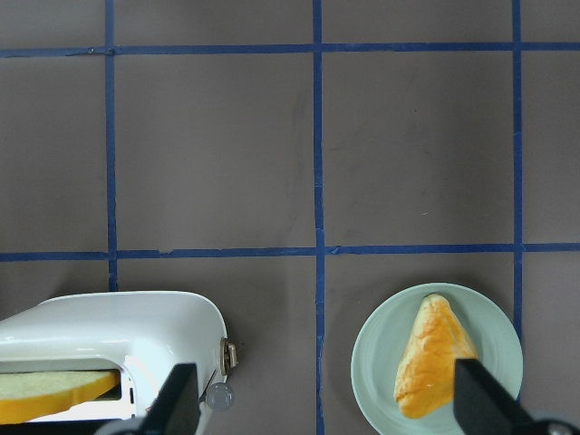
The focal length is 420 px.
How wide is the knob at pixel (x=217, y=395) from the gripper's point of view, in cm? The span of the knob at pixel (x=217, y=395) from edge to edge is 2.3 centimetres.
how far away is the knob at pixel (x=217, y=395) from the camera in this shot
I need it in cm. The z-distance from the camera to the knob at pixel (x=217, y=395) is 35.7 centimetres.
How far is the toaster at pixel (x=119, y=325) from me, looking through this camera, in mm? Looking through the camera, the toaster at pixel (x=119, y=325) is about 360 millimetres away.
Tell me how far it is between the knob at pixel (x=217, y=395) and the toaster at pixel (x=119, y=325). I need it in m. The toaster at pixel (x=119, y=325) lies at a distance from the knob at pixel (x=217, y=395) of about 0.104 metres.
